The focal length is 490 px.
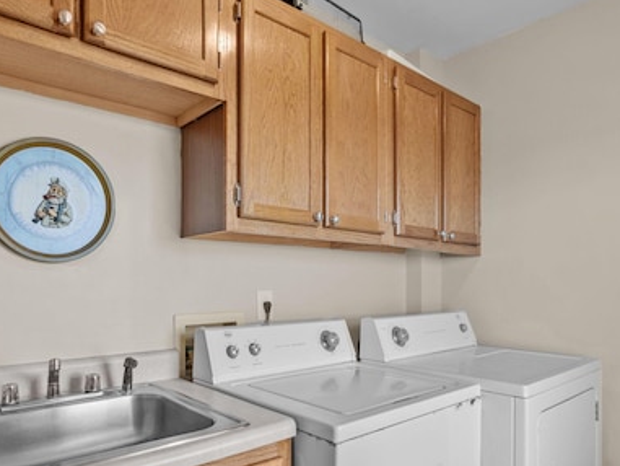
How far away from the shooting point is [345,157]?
6.38ft

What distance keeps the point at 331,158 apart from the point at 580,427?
1468 millimetres

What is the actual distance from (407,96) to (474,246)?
0.90 metres

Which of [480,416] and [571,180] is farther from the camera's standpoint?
[571,180]

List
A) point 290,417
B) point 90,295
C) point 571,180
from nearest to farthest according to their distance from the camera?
point 290,417 < point 90,295 < point 571,180

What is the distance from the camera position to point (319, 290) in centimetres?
230

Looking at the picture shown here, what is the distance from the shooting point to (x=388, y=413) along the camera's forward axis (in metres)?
1.34

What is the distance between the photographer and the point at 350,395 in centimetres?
151

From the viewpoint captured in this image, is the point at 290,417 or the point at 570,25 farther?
the point at 570,25

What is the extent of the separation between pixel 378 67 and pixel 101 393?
1.65 m

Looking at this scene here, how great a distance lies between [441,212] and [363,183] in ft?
1.95

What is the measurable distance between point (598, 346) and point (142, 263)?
2.03 meters

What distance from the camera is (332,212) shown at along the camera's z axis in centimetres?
188

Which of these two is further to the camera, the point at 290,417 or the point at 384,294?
the point at 384,294

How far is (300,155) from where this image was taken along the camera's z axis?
1766 millimetres

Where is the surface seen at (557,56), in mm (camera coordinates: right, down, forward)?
(1194, -854, 2494)

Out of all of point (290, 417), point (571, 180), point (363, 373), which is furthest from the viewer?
point (571, 180)

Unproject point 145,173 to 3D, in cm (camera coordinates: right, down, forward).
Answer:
(-59, -21, 171)

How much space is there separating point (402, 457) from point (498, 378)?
0.59 meters

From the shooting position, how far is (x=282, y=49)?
173cm

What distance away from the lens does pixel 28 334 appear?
1.41 metres

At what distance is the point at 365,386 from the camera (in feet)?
5.35

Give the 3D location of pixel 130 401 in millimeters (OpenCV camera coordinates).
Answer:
(-558, 525, 1463)
